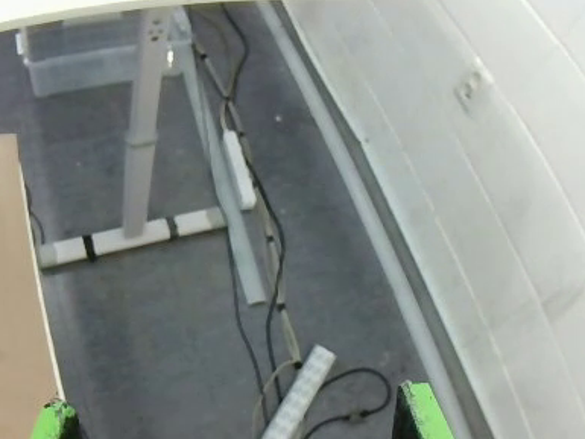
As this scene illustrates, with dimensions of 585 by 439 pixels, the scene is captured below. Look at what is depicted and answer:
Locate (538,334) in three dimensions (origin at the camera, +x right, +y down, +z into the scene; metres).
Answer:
(0.573, 0.252, 1.174)

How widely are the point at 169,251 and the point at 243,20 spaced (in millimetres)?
996

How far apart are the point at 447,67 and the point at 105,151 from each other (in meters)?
0.968

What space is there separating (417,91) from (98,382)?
3.622 ft

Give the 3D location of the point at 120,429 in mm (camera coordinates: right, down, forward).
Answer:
(-406, 493, 1200)

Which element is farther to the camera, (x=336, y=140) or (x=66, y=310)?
(x=336, y=140)

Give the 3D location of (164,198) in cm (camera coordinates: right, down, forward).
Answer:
(-35.8, -6.4, 153.4)

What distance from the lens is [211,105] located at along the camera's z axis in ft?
5.665

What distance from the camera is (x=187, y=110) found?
1.709 metres

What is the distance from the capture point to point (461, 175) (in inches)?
52.82

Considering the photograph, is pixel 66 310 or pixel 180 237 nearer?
pixel 66 310

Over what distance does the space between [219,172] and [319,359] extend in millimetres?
607

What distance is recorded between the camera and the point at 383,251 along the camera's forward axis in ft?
5.281

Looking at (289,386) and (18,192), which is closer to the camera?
(18,192)

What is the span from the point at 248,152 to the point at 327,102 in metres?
0.347

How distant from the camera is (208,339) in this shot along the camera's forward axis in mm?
1368

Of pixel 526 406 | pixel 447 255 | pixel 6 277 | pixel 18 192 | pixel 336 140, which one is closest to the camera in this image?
pixel 6 277

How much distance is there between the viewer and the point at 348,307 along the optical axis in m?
1.508

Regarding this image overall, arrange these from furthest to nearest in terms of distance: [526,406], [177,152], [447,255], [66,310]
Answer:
[177,152]
[447,255]
[66,310]
[526,406]

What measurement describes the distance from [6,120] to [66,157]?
0.243 meters

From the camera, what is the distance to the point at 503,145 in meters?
1.193

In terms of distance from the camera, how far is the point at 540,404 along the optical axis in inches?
46.48

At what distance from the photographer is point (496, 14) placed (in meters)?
1.127
